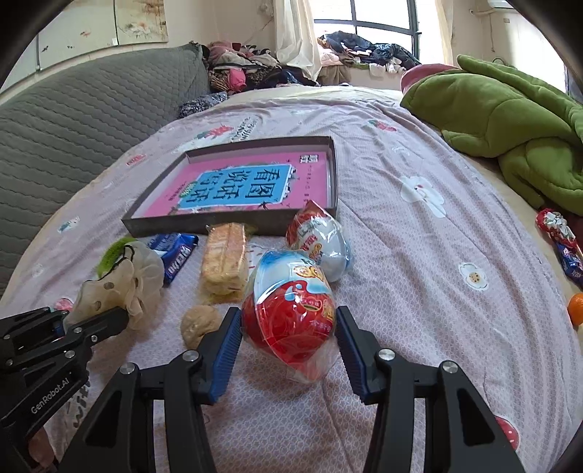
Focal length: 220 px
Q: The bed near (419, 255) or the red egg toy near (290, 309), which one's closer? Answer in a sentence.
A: The red egg toy is closer.
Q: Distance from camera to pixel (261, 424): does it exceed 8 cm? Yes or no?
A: yes
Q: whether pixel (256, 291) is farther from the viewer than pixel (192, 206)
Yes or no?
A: no
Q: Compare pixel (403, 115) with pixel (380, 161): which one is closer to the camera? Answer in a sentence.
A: Pixel (380, 161) is closest.
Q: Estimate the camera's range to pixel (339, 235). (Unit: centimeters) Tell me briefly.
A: Depth: 16.4 cm.
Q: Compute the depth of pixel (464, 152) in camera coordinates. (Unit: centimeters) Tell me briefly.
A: Close to 38.0 cm.
